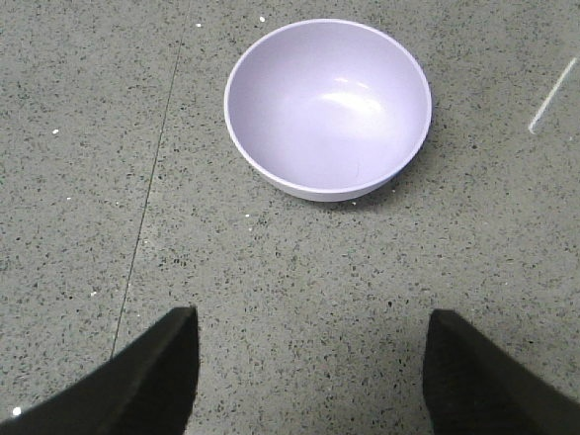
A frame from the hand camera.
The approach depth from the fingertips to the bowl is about 0.269 m.
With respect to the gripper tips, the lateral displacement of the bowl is 0.012 m right.
